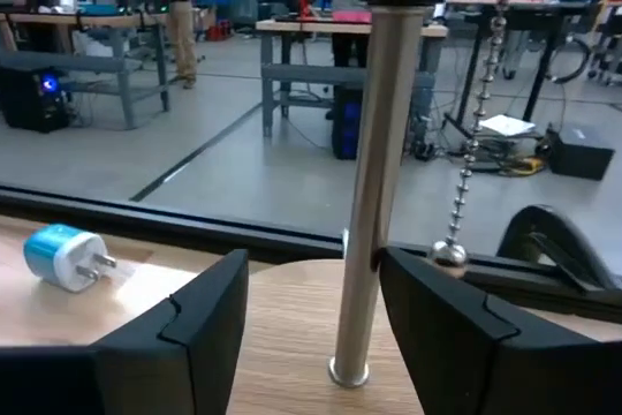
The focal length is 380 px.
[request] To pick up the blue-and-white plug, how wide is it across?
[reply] around 4cm
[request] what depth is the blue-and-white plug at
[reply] around 21cm
